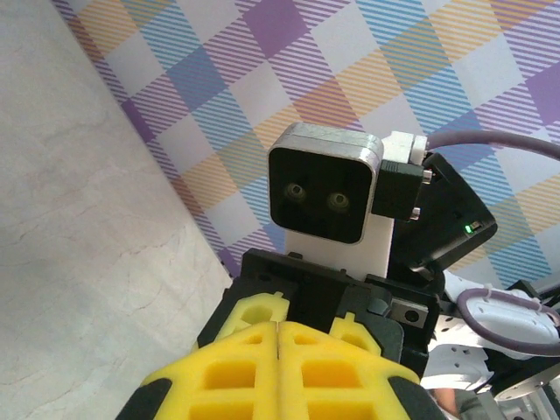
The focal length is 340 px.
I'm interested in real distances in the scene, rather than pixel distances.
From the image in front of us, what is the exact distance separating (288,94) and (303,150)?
0.544 metres

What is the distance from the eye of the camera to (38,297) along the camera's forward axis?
0.295 metres

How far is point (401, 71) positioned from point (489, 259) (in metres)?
0.393

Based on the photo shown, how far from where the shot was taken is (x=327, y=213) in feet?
0.445

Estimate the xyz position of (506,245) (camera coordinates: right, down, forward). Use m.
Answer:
(0.438, 0.065, 0.645)

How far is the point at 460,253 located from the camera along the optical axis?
0.214 metres

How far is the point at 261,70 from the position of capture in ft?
2.057

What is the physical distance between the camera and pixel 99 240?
15.46 inches

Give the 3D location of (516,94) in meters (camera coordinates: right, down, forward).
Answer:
(0.410, -0.197, 0.577)

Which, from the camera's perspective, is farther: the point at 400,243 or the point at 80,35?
the point at 80,35

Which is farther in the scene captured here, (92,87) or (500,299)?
(92,87)

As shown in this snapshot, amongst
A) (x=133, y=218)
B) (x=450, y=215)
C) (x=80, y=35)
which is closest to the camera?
(x=450, y=215)

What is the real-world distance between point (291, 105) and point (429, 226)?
48.4 cm

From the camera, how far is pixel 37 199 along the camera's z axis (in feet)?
1.130

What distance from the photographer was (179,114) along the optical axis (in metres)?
0.664

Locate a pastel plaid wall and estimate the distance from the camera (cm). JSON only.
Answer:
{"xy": [263, 52], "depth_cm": 61.9}

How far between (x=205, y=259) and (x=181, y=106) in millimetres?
299

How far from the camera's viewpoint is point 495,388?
37.8 centimetres
